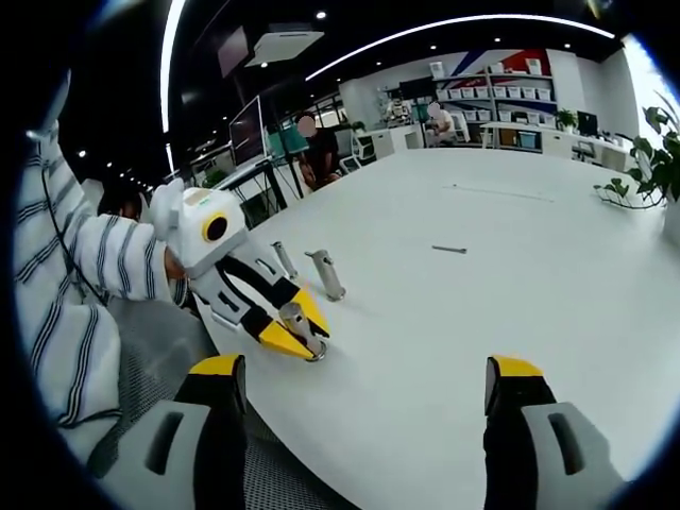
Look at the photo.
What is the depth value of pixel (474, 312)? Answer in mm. That's 206 millimeters.
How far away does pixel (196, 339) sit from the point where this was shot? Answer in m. That's 0.278 meters.
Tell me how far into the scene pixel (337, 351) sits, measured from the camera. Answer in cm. Roughly 21.7 centimeters.
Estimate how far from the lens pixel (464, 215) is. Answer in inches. Its depth is about 14.7 inches.
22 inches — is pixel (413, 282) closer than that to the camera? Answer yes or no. yes
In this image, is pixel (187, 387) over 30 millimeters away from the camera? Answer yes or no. yes
